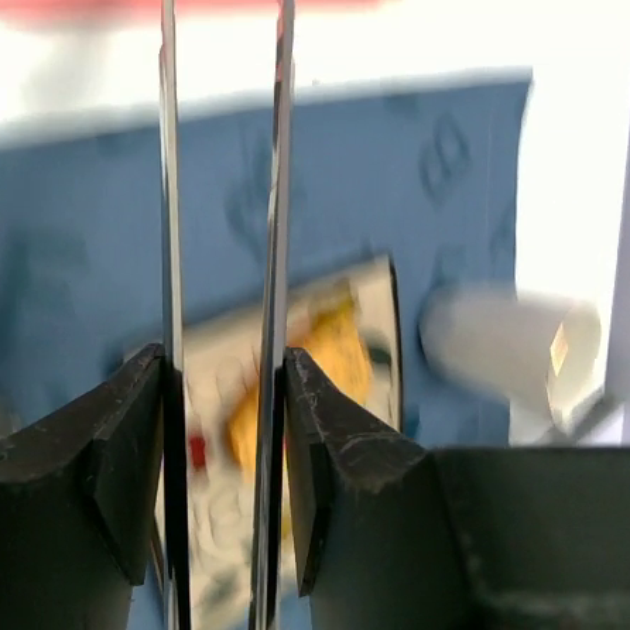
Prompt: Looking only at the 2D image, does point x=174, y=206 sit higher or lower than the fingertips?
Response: higher

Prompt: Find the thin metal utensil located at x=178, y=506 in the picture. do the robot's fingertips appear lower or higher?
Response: higher

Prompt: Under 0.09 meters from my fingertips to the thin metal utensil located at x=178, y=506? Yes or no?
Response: yes

